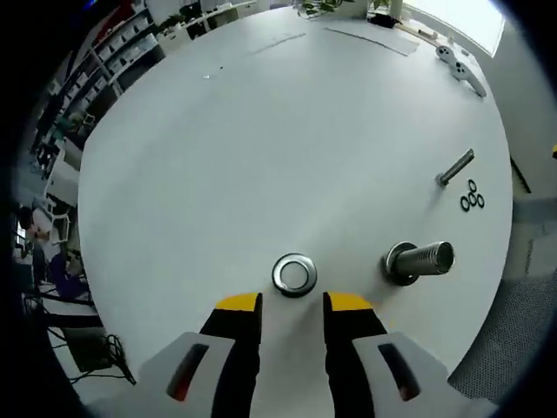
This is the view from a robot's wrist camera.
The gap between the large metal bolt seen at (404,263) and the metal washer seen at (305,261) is 53 mm.
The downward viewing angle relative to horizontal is 69°.
